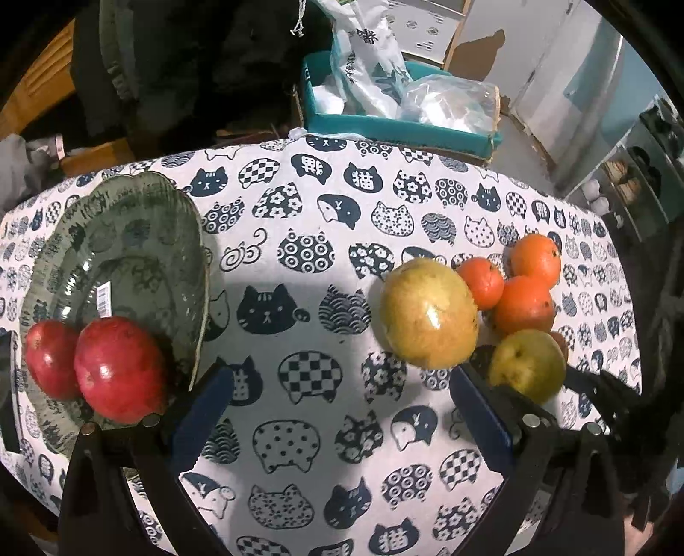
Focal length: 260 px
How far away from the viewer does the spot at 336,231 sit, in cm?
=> 20.3 centimeters
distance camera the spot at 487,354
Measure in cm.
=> 20.6 centimeters
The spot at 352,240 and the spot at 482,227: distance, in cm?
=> 15.5 centimeters
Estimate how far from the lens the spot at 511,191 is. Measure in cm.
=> 26.5 centimeters
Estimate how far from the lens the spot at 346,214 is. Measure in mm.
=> 217 millimeters
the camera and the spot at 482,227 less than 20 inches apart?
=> Yep
